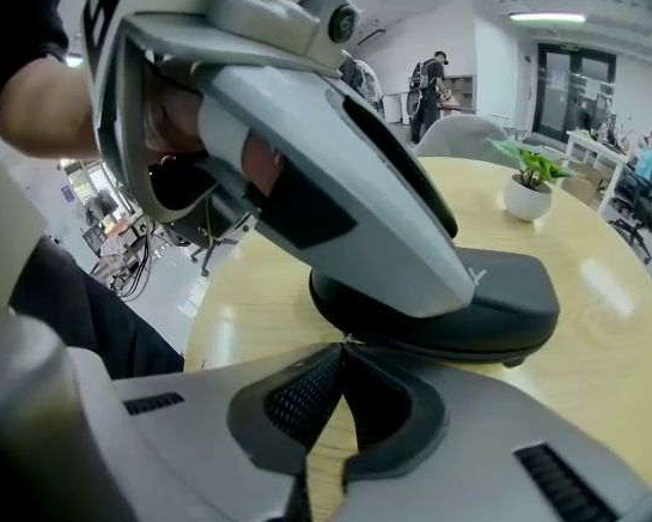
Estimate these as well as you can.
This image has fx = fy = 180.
Query: I'd like to know which is nearer the camera: the spot at 385,128 or the spot at 425,103. Tell me briefly.
Result: Looks like the spot at 385,128.
Query: What distance separates the spot at 224,297 from the camera? Tell me briefly.
Result: 0.19 meters.
Query: Measure how far the spot at 180,275 and the spot at 425,103 are from each other. Tell me briefly.
Result: Close to 4.36 meters.
Query: Distance of the spot at 431,109 from camera < 1 meter?
Result: Nope
Query: The spot at 190,317 and the spot at 461,344: which of them is farther from the lens? Tell me briefly.
Result: The spot at 190,317.
Query: The spot at 190,317 and the spot at 385,128: distance? Tell me briefly.
Result: Approximately 1.75 meters.
Query: How far back from the lens is the spot at 180,275? Tell me briefly.
Result: Close to 1.70 meters.
